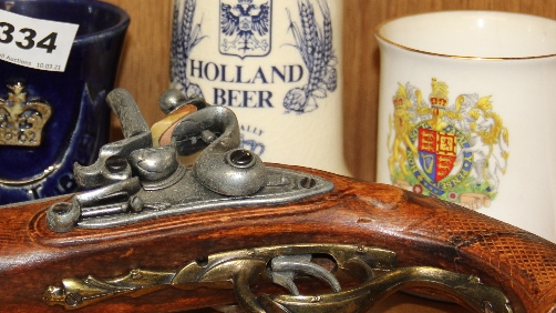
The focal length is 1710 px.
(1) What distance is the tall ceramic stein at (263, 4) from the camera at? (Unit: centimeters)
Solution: about 68.8 centimeters
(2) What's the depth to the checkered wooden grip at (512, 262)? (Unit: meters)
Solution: about 0.588 meters
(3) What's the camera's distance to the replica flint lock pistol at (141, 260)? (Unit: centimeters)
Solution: about 60.0 centimeters
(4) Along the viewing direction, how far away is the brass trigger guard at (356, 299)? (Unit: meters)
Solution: about 0.593 meters
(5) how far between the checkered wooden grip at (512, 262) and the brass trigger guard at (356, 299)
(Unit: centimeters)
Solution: about 5.5 centimeters
